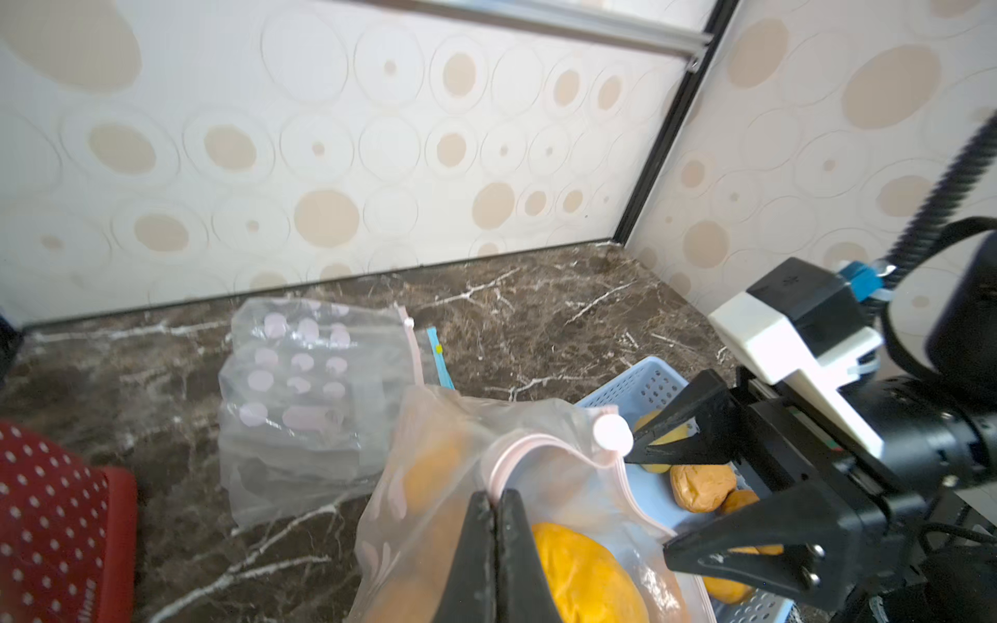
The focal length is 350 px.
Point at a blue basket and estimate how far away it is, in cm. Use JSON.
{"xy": [645, 388], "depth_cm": 54.8}
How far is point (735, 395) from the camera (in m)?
0.234
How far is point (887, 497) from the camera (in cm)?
15.8
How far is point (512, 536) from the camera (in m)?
0.076
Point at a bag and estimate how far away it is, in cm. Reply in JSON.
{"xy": [317, 375], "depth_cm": 43.2}
